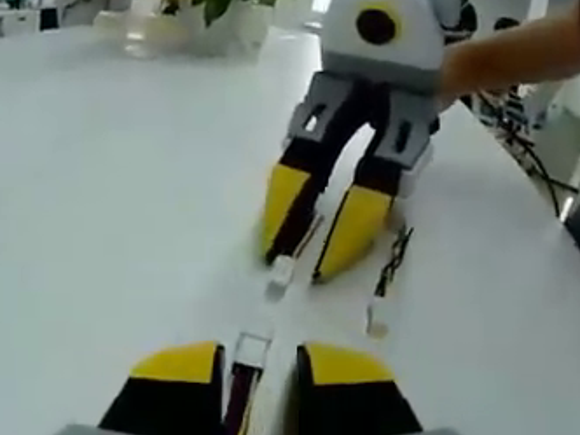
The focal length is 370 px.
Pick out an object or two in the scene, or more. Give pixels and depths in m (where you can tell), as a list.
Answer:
- loose dark cable (390, 269)
- small white connector (278, 283): 0.168 m

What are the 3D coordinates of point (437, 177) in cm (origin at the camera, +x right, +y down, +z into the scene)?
(13.9, -3.5, 32.6)

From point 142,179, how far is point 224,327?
0.131 metres

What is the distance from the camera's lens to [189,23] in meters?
0.608

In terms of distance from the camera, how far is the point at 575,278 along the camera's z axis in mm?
213

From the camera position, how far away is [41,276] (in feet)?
0.453

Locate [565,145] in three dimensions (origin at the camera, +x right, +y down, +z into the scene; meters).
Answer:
(2.787, -0.614, 2.903)

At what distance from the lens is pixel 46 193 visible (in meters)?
0.191

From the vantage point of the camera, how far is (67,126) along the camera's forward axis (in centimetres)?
27.7

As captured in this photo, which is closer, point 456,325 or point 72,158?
point 456,325

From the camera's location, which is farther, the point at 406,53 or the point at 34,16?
the point at 34,16

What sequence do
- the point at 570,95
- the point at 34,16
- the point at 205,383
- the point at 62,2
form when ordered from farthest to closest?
1. the point at 570,95
2. the point at 34,16
3. the point at 62,2
4. the point at 205,383

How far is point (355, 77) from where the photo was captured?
219 mm

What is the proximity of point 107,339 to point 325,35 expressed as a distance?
0.647 feet

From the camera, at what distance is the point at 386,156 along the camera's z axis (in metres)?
0.191

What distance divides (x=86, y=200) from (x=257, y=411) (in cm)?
15.7

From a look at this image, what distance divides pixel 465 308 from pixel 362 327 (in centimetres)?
6.4

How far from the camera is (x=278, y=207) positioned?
0.604 feet
